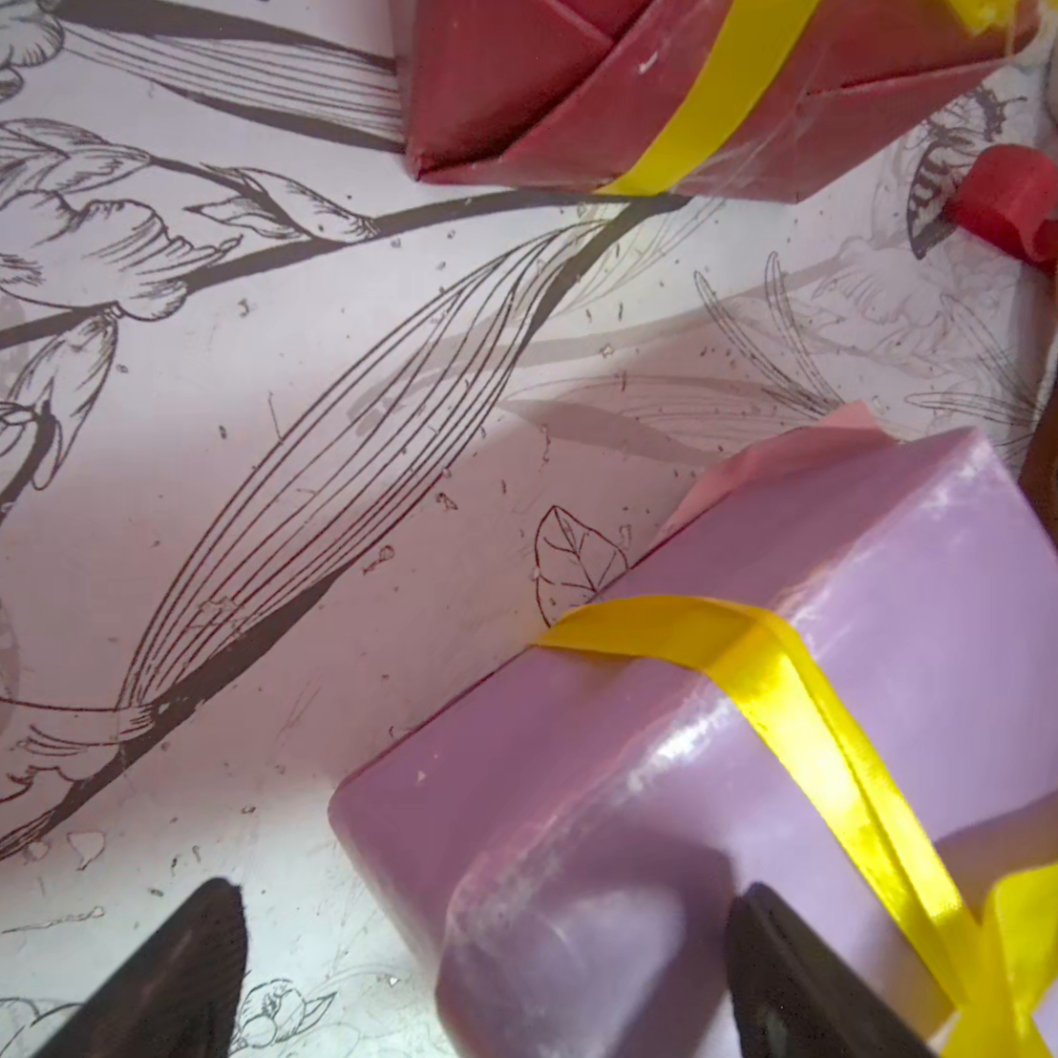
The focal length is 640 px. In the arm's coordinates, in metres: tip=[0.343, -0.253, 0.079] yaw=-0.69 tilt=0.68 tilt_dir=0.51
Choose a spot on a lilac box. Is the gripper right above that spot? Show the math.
Lilac box: pixel (560, 832)
Where the gripper would land: (489, 918)
Gap right in the picture: about 0.008 m
Gap up in the picture: about 0.013 m
Picture right, in the arm's axes = (cos(yaw), sin(yaw)) = (cos(-0.69), sin(-0.69)) = (0.771, -0.637)
Picture up, in the arm's axes = (-sin(yaw), cos(yaw)) = (0.637, 0.771)
Move = gap right * picture right + gap up * picture up = 0.008 * (0.771, -0.637) + 0.013 * (0.637, 0.771) = (0.014, 0.005) m
Goal = tip + move = (0.343, -0.253) + (0.014, 0.005) = (0.357, -0.248) m
Distance to move = sqrt(0.014^2 + 0.005^2) = 0.015 m
Lined up (within 0.02 m)? 0.015 < 0.02, so yes
